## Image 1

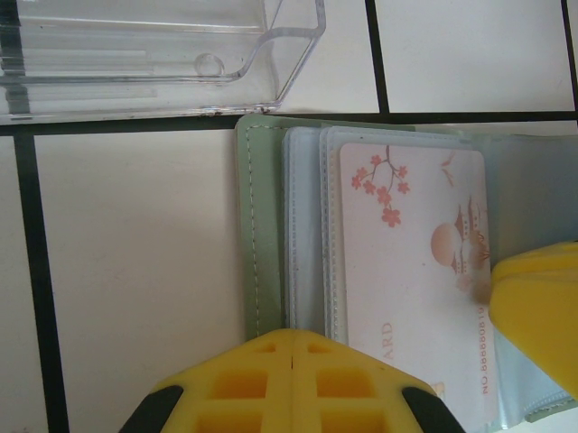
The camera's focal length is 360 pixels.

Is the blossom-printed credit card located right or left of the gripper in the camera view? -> right
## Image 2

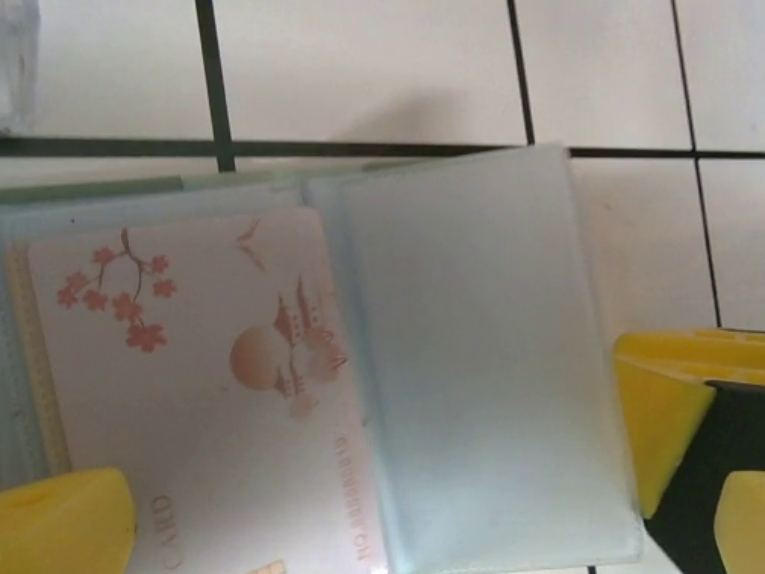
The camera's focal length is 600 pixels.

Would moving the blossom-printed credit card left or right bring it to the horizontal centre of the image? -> right
